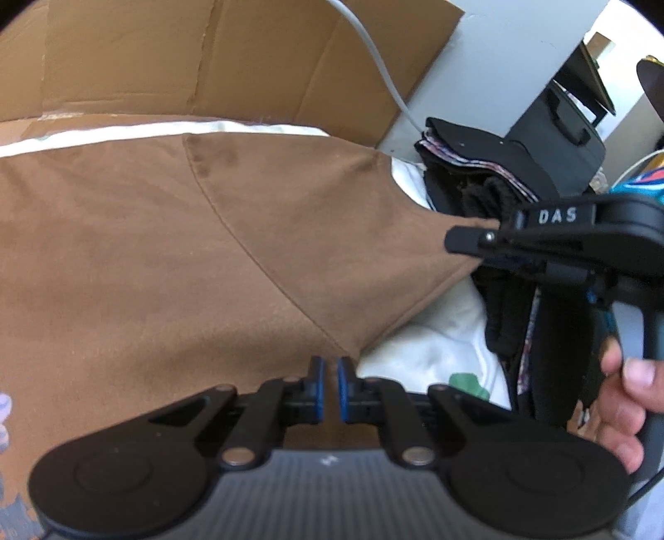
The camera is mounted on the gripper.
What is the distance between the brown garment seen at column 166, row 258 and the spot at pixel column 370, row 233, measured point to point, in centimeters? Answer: 13.9 cm
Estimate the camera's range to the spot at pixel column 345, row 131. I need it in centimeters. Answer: 32.2 cm
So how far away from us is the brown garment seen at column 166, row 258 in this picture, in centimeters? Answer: 15.5 cm
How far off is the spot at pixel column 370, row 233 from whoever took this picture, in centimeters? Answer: 22.1 cm
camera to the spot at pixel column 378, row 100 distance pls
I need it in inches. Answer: 11.3 in
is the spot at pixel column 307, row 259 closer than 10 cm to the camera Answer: Nope
